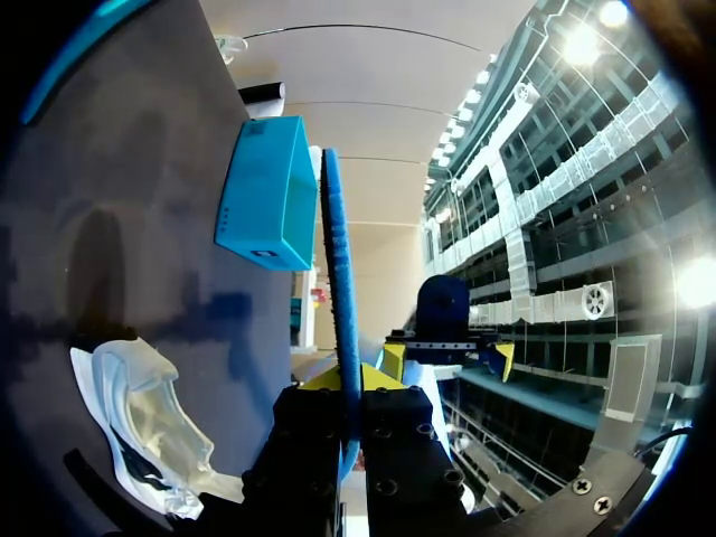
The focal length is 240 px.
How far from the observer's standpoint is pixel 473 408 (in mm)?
5314

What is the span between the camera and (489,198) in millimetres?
5142

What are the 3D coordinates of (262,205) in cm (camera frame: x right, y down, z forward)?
(-17.1, -12.5, 39.6)

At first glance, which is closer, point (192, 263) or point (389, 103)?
point (192, 263)

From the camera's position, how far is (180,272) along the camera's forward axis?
288 mm

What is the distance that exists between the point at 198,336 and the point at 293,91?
72.09 inches

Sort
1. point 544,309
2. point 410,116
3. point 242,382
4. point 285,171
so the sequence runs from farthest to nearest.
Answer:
point 544,309 > point 410,116 > point 242,382 > point 285,171

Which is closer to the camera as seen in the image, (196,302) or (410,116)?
(196,302)

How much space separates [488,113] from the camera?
153.18 inches

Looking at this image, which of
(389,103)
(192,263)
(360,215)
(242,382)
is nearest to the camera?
(192,263)

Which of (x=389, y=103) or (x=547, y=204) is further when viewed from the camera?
(x=547, y=204)

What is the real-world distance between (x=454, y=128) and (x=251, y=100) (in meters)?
5.373

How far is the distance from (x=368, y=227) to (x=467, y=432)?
620.9 cm

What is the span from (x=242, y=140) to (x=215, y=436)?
0.622m

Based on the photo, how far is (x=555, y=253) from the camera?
11.362 ft

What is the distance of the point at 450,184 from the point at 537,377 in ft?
19.180

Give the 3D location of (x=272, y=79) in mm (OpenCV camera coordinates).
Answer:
(-607, -1409, 1206)

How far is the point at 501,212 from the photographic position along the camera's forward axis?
167.88 inches

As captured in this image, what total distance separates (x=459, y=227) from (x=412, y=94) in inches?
217.85

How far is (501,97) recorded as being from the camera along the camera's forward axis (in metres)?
3.299

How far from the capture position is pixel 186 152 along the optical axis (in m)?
0.259

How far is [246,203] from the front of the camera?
0.397 meters

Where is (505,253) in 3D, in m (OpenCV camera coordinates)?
(3.517, -0.485, 4.784)
